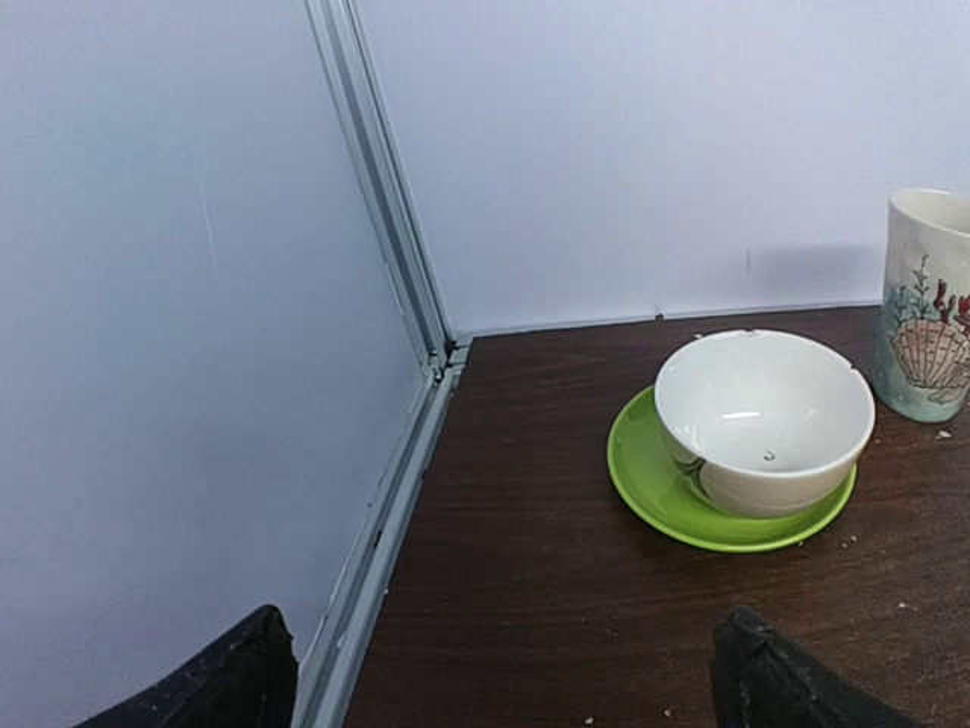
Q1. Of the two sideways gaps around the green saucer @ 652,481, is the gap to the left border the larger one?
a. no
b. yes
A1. b. yes

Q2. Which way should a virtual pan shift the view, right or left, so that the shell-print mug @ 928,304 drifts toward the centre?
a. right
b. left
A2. a. right

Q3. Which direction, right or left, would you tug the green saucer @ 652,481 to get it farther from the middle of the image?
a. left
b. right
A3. b. right

